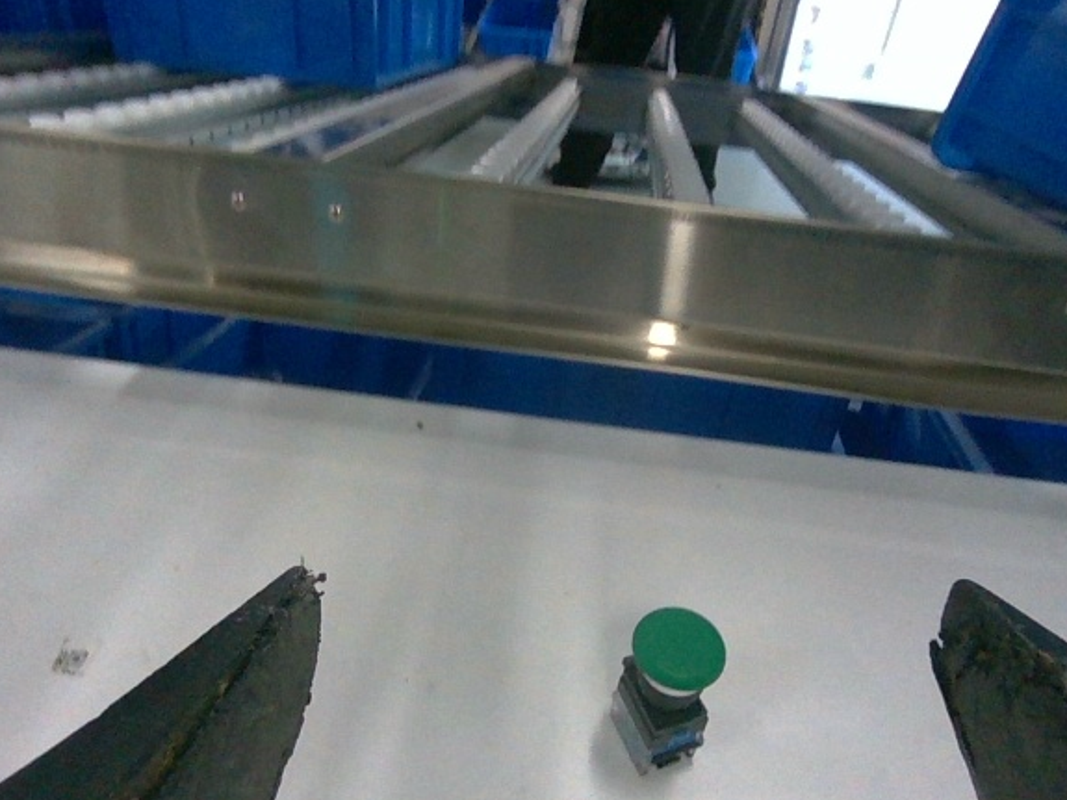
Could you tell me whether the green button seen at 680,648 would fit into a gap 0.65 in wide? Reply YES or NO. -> NO
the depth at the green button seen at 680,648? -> The camera is 11.8 in from the green button seen at 680,648.
